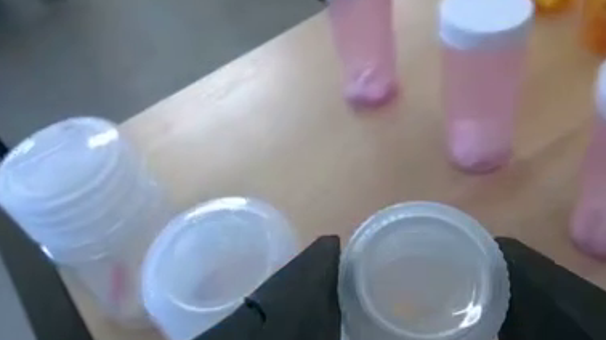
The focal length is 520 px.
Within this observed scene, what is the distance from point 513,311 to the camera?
8.7 cm

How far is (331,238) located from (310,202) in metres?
0.084

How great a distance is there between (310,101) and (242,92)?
0.111 feet

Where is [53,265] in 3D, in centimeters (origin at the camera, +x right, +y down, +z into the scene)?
(-6.9, 2.7, 15.6)

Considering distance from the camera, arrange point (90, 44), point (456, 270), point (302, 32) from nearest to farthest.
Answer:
1. point (456, 270)
2. point (302, 32)
3. point (90, 44)

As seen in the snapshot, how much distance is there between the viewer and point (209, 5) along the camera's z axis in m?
2.297

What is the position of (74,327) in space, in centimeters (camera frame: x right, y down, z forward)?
(-5.7, 4.0, 13.9)

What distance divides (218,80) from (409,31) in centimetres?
9.5

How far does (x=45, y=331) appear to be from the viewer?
141 mm

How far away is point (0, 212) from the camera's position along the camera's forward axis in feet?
0.579

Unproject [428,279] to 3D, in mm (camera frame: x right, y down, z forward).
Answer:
(24, 21, 96)

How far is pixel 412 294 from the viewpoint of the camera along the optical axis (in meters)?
0.095

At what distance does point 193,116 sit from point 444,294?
6.73 inches

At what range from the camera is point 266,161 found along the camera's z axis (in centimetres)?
21.2

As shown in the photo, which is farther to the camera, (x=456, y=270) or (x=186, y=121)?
(x=186, y=121)

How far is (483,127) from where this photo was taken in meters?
0.169

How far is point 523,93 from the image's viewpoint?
0.205m

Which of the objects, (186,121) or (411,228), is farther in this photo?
(186,121)

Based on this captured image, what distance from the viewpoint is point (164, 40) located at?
7.113 feet

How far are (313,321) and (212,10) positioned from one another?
2.323 metres

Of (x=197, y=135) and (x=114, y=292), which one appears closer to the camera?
(x=114, y=292)

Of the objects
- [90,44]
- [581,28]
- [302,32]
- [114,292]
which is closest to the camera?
[114,292]

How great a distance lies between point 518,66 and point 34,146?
0.451 feet
